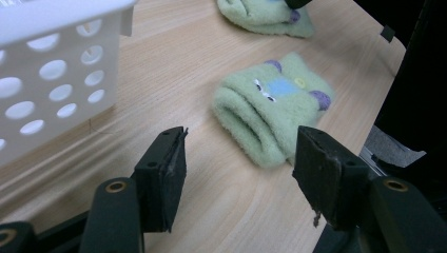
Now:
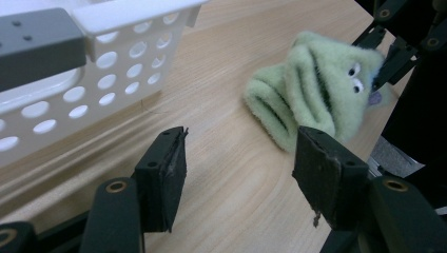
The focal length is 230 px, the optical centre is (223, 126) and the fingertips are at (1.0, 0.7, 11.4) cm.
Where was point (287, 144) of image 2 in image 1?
[260, 160]
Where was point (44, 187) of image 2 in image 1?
out of view
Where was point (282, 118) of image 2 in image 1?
[254, 130]
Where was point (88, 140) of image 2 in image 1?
[22, 172]
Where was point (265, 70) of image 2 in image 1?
[233, 75]
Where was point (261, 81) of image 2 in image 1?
[230, 89]
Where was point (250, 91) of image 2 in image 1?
[217, 101]
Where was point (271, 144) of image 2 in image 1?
[244, 160]
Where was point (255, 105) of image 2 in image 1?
[224, 117]
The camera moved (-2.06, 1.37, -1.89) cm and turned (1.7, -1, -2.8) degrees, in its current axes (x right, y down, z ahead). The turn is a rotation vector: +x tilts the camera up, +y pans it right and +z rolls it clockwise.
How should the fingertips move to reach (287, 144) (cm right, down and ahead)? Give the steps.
In image 1: (260, 160)
Lens distortion: small
With the camera's turn undone = (260, 160) rotated by (-1.7, 1, 2.8) degrees = (262, 169)
Disparity in x = 262 - 287 = -25 px
Pixels from centre = 262 - 223 = 39 px
Depth = (focal length * move right - pixels from centre * move ahead) / disparity = (230 * (-2.06) - 39 * (-1.89)) / (-25) = (-473.8 - (-73.71)) / (-25) = -400.09 / (-25) = 16.0 cm
Right of the camera = (x - centre x) * depth / focal length = (287 - 223) * 16.0 / 230 = 4.5 cm
Down from the camera = (y - centre y) * depth / focal length = (144 - 126) * 16.0 / 230 = 1.3 cm
From the fingertips = (right, down, depth) - fingertips = (4.5, 1.3, 16.0) - (1.0, 0.7, 11.4) = (3.5, 0.6, 4.6) cm
Would the fingertips close on that exact spot? no
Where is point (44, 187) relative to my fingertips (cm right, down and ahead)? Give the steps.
In image 1: out of view, so can't triangulate
Estimated depth ~ 10.9 cm
Right of the camera = (x - centre x) * depth / focal length = (44 - 223) * 10.9 / 230 = -8.5 cm
Down from the camera = (y - centre y) * depth / focal length = (187 - 126) * 10.9 / 230 = 2.9 cm
From the fingertips = (right, down, depth) - fingertips = (-8.5, 2.9, 10.9) - (1.0, 0.7, 11.4) = (-9.5, 2.2, -0.5) cm
Would the fingertips close on that exact spot? no
